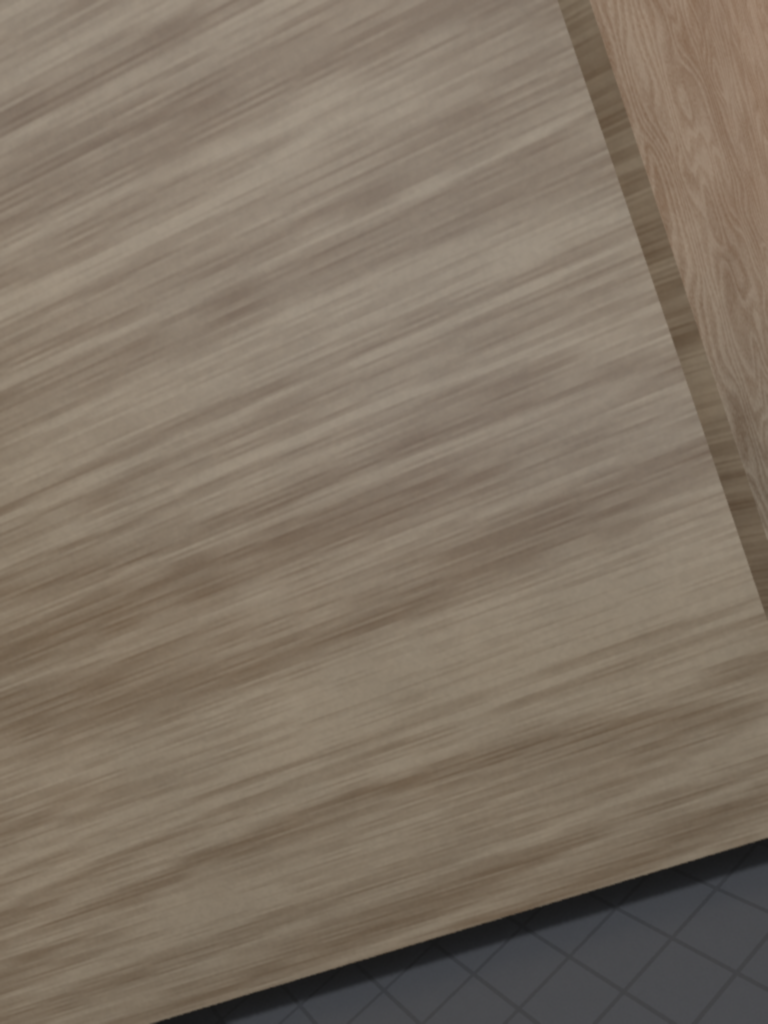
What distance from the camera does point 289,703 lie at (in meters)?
0.11

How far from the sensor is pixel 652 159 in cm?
10.8

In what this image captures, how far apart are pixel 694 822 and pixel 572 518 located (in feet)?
0.15

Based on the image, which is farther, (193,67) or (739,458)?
(739,458)

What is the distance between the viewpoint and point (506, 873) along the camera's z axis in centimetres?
12.0

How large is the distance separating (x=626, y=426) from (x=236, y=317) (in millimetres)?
47

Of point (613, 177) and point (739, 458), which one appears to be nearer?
point (613, 177)

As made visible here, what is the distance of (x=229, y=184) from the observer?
0.10m

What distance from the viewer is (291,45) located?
9.2 cm

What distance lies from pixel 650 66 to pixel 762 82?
0.11 m

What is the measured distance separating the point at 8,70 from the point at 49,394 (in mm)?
35

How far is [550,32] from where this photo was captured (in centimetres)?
9.0

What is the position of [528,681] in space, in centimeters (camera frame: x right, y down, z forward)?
(1.8, 2.2, 11.1)

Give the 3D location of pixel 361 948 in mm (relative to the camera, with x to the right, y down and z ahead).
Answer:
(-3, 63, 125)

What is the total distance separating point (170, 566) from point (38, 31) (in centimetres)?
6.1

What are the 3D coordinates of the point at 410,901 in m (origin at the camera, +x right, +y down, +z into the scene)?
(0.004, 0.055, 0.122)

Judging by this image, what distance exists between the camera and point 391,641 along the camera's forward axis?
4.37 inches

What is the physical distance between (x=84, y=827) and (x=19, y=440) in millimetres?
55

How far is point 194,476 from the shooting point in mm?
106

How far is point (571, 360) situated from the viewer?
9.9 cm
